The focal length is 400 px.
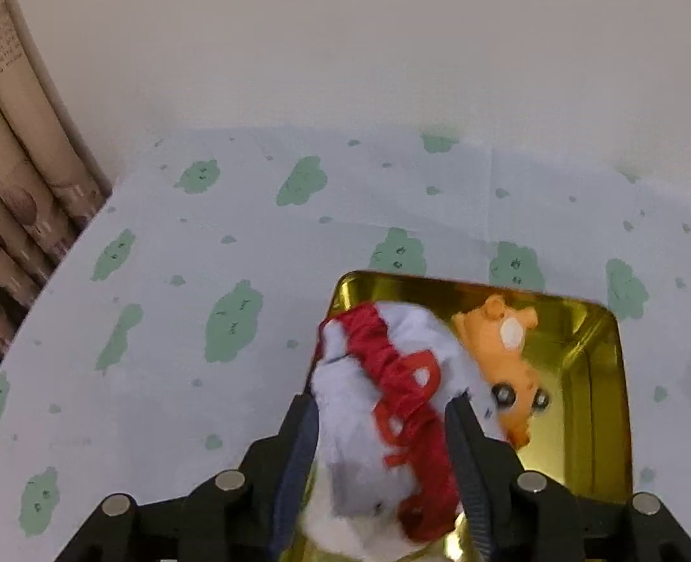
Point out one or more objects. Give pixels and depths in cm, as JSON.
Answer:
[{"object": "plush toy", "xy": [374, 435], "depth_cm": 16.4}]

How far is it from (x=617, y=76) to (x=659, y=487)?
0.33 meters

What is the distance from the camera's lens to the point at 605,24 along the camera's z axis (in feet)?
0.73

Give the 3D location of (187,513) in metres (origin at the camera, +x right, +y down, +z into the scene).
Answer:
(-0.032, 0.045, 0.064)

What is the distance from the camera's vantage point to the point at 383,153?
373 millimetres

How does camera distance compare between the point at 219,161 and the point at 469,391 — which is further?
the point at 219,161

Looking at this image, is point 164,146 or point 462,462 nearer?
point 462,462

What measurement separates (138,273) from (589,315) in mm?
357

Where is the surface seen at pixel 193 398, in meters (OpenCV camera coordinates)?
(-0.105, 0.078, 0.246)

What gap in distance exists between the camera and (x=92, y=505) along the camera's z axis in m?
0.20

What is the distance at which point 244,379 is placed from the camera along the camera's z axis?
253mm

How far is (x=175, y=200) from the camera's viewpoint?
37.6 cm

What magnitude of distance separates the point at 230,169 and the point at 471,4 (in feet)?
0.93

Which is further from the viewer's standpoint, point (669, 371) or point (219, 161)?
point (219, 161)

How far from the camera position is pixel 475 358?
0.20 metres

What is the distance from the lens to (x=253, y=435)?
22.8 cm

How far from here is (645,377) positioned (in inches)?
8.24

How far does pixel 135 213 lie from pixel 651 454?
0.50 metres
